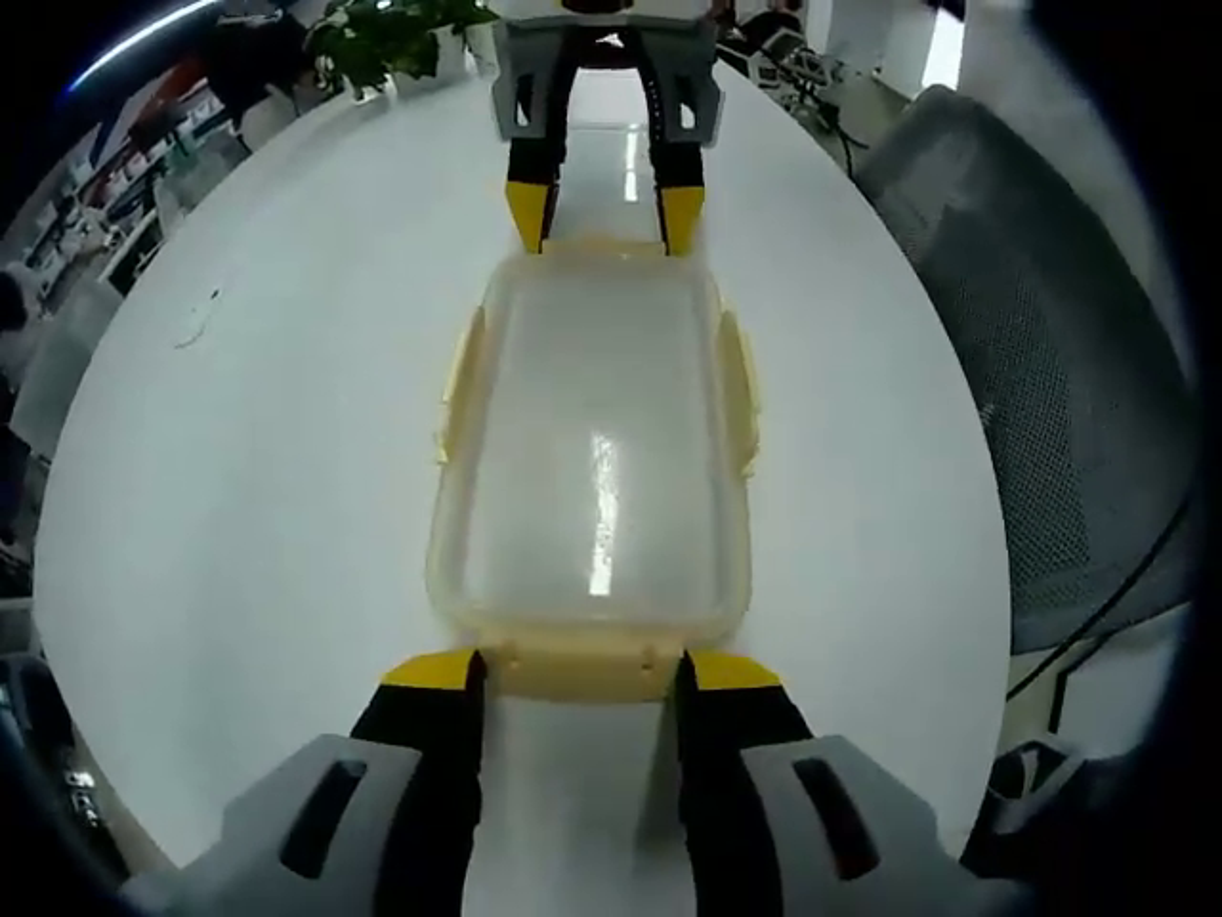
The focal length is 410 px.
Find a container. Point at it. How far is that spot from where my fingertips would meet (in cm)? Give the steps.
Where the fingertips would meet: pixel (595, 619), depth ≈ 12.4 cm
Container: pixel (592, 543), depth ≈ 13.8 cm
Forward = object depth − fingertip depth = 13.8 − 12.4 = 1.4 cm
Right of the fingertips ≈ -0.1 cm
Down from the fingertips ≈ -2.3 cm
Distance = √(forward² + right² + down²) = √(1.4² + (-0.1)² + (-2.3)²) = 2.7 cm
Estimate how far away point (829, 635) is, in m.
0.123
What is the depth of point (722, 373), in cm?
16.3
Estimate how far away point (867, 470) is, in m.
0.146
